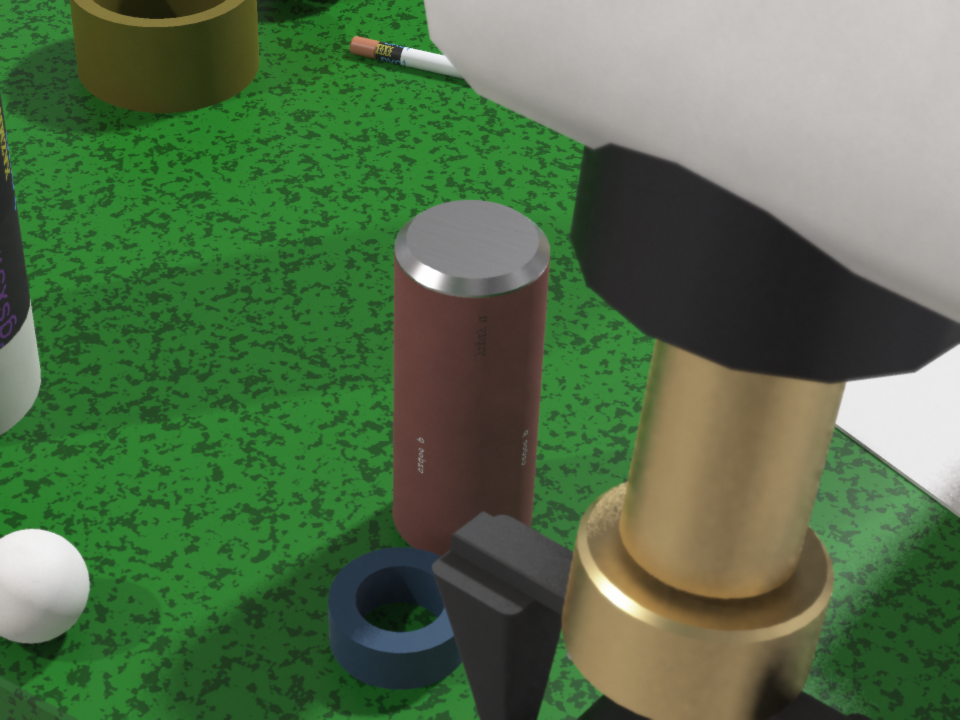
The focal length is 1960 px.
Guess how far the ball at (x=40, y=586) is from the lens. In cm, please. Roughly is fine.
67 centimeters
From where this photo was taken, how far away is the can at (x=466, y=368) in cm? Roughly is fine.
67 centimeters
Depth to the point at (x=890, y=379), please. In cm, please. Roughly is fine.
82 centimeters
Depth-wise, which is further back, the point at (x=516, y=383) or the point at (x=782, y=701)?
the point at (x=516, y=383)
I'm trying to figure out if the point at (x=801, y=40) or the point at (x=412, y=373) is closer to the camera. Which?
the point at (x=801, y=40)
